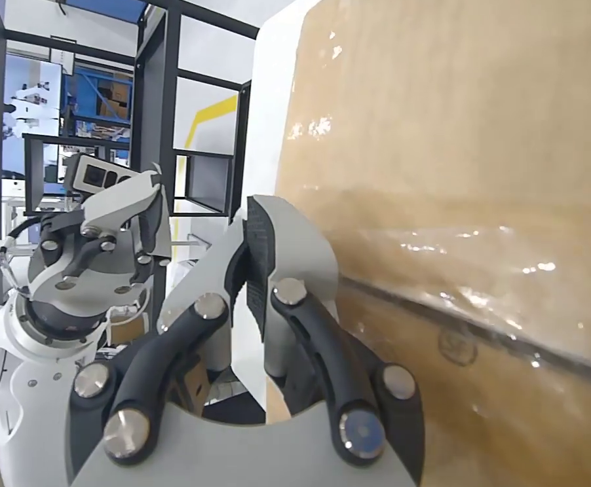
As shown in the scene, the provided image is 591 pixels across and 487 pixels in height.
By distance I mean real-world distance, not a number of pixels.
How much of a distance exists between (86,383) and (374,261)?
86 millimetres

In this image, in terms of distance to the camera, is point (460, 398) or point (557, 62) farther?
point (460, 398)

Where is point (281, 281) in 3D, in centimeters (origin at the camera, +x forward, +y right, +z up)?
(8.7, -0.4, -1.1)

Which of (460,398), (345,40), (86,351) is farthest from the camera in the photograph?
(86,351)

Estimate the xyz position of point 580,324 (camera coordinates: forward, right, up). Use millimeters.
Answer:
(70, 58, -17)

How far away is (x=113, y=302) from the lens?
0.724 feet

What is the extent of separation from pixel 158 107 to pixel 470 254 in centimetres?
62.1

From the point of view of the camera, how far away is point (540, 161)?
0.240 ft

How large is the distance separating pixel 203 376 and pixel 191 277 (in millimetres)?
27

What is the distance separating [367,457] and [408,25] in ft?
0.384

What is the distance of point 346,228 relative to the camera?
121 millimetres

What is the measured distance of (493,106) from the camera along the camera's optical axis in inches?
3.17

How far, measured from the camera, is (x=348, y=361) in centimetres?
7.3

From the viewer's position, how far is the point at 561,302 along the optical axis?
0.072 m

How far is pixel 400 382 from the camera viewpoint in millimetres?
74

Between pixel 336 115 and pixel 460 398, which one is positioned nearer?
pixel 460 398

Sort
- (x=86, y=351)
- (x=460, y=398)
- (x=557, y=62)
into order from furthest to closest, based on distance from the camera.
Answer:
(x=86, y=351), (x=460, y=398), (x=557, y=62)

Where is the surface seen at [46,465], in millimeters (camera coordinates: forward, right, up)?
(253, -205, -186)

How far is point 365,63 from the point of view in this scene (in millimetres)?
113

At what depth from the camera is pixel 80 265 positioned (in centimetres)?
17.5

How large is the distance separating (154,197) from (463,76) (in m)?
0.152

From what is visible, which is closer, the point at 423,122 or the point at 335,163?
the point at 423,122

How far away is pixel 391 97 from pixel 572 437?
0.322 ft
